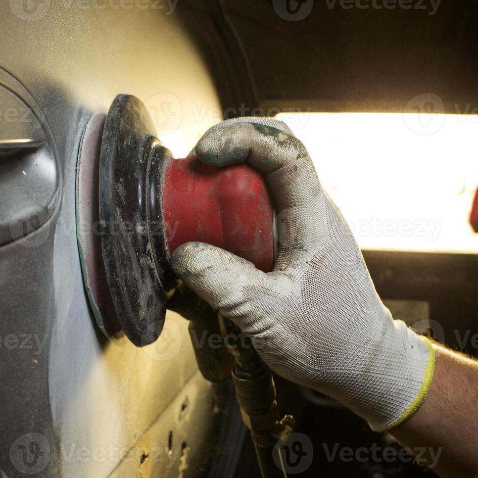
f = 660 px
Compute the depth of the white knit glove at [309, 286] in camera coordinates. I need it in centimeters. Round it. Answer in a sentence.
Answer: It's 40 centimetres away.
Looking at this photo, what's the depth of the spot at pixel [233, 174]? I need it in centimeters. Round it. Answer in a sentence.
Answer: It's about 38 centimetres away.
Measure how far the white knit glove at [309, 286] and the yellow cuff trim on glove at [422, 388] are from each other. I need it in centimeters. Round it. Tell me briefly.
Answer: Roughly 13 centimetres.
